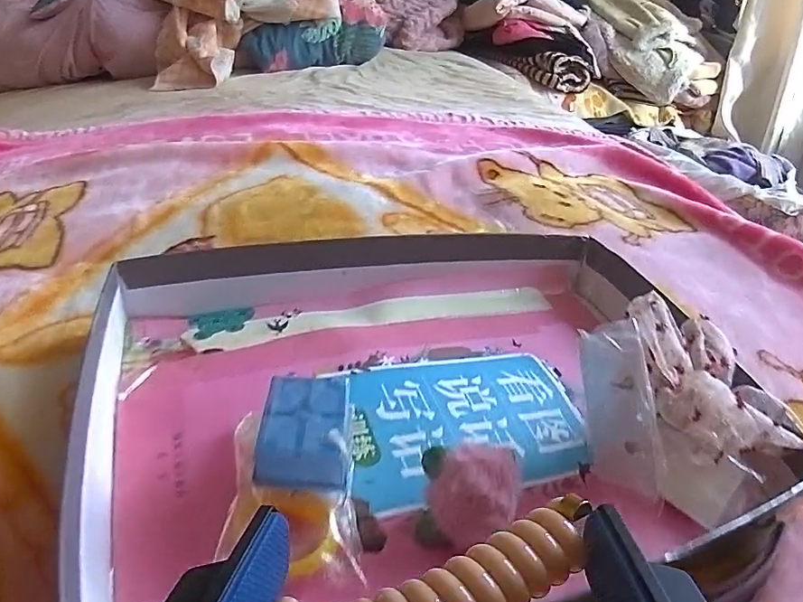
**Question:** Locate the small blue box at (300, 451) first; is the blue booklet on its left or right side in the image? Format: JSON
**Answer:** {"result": "right"}

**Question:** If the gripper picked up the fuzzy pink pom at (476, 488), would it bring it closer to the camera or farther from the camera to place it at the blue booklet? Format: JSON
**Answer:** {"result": "farther"}

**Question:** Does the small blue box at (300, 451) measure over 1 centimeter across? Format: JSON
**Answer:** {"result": true}

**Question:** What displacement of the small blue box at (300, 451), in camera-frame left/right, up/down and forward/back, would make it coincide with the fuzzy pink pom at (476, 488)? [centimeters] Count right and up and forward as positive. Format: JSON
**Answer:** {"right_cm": 5.6, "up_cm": -1.3, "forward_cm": 1.0}

